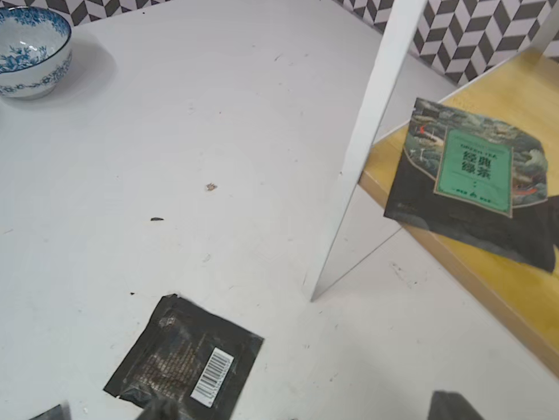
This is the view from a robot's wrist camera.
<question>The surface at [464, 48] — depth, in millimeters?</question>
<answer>Approximately 486 millimeters</answer>
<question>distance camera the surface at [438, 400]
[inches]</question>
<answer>Approximately 3.3 inches</answer>
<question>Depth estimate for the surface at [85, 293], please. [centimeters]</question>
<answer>Approximately 31.2 centimeters</answer>
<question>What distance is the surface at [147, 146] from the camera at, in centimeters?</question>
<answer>Approximately 40.7 centimeters</answer>
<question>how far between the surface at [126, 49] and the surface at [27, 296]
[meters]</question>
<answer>Approximately 0.331 meters</answer>
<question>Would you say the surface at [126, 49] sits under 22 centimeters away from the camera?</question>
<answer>No</answer>
